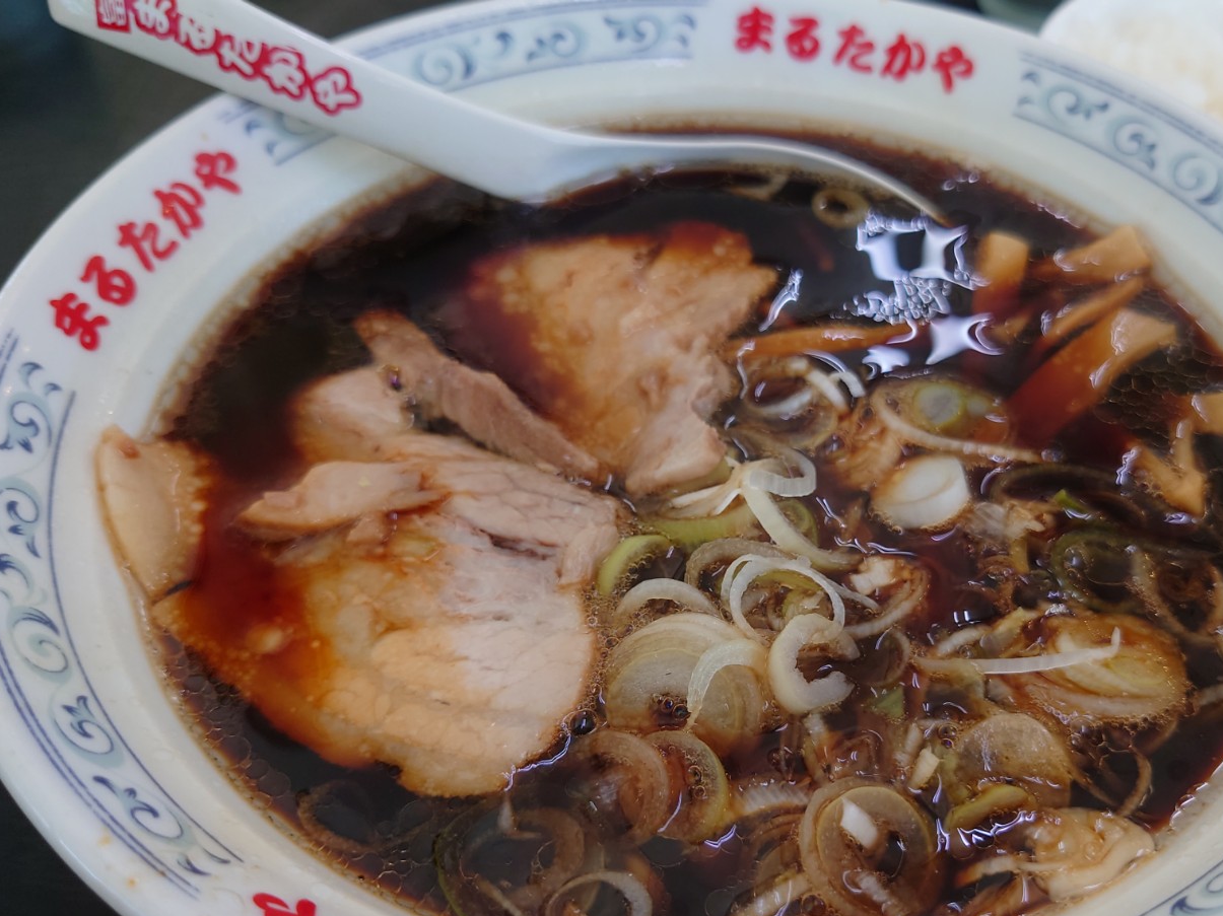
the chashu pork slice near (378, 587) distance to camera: 18.2 cm
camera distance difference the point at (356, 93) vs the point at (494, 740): 4.8 cm
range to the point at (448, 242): 23.4 cm
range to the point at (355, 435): 20.2 cm
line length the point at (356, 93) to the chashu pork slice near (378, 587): 9.3 cm
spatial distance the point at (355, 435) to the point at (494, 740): 6.0 cm
